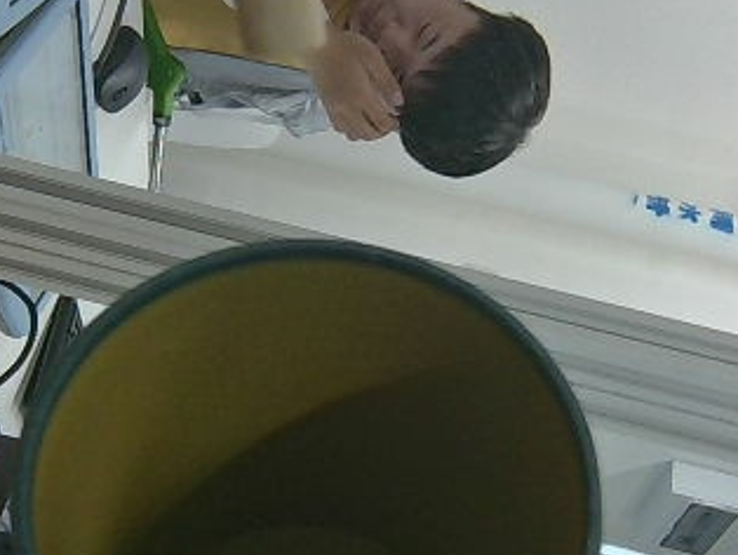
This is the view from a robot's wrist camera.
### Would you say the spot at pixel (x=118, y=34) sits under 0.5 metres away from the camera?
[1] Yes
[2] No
2

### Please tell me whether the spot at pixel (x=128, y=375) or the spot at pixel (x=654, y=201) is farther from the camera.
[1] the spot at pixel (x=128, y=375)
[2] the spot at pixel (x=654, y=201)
2

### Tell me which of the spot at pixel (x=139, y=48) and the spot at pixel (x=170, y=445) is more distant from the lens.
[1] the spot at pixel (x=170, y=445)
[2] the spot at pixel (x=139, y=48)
2

